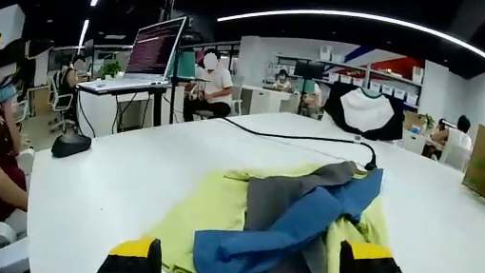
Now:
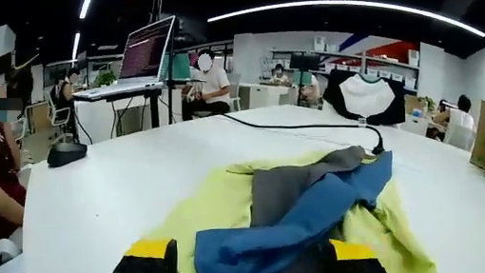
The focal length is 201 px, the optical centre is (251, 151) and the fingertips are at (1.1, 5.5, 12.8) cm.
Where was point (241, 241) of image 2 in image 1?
[235, 243]
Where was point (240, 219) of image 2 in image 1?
[234, 222]
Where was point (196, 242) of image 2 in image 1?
[195, 240]
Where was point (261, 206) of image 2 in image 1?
[254, 212]
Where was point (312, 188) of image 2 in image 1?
[303, 199]
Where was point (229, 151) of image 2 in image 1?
[228, 156]
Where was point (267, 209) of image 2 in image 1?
[259, 215]
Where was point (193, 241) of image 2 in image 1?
[192, 239]
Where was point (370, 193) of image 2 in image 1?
[355, 208]
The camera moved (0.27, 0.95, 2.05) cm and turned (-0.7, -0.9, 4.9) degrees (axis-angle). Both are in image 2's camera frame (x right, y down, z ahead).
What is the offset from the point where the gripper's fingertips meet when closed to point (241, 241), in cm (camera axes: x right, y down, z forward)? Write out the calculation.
In image 1: (235, 243)
Lens distortion: small
Without the rotation = (235, 243) rotated by (0.7, 0.9, -4.9) degrees = (246, 241)
Disparity in x = 246 − 241 = 5 px, too small to triangulate
Depth by eye ≈ 13.9 cm
Right of the camera ≈ -0.7 cm
Down from the camera ≈ 6.8 cm
From the fingertips = (right, down, depth) − fingertips = (-0.7, 6.8, 13.9) − (1.1, 5.5, 12.8) = (-1.8, 1.3, 1.1) cm
Between the fingers? maybe
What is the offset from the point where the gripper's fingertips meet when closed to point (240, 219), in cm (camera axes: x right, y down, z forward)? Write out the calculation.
In image 1: (234, 222)
Lens distortion: small
Without the rotation = (234, 222) rotated by (0.7, 0.9, -4.9) degrees = (243, 220)
Disparity in x = 243 − 240 = 3 px, too small to triangulate
Depth by eye ≈ 17.8 cm
Right of the camera ≈ -1.0 cm
Down from the camera ≈ 6.3 cm
From the fingertips = (right, down, depth) − fingertips = (-1.0, 6.3, 17.8) − (1.1, 5.5, 12.8) = (-2.1, 0.8, 5.0) cm
Between the fingers? no
